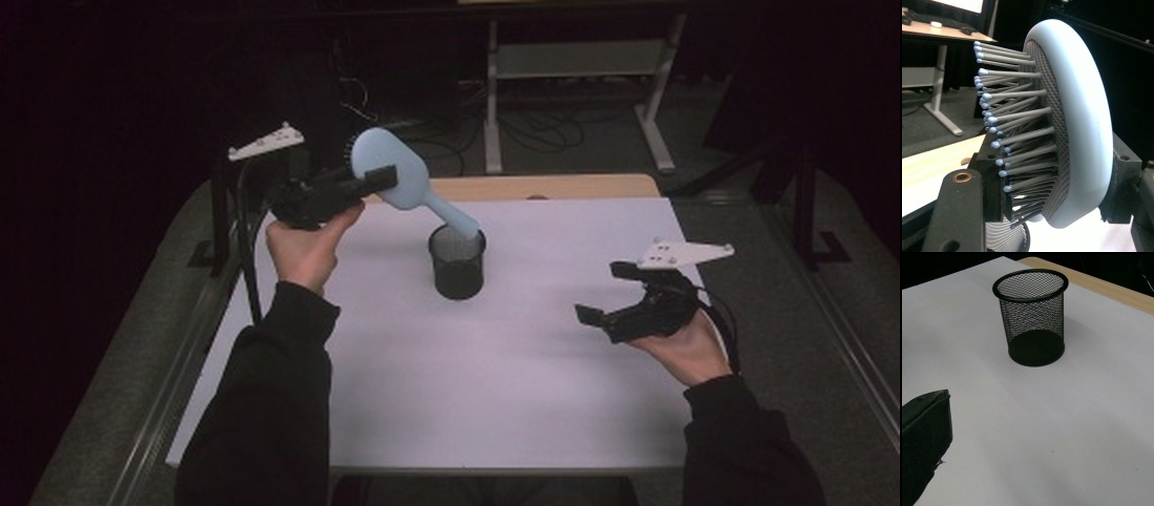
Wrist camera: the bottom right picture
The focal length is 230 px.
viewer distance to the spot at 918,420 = 7.0 centimetres
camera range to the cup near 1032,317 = 26.3 centimetres
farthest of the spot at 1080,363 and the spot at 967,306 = the spot at 967,306
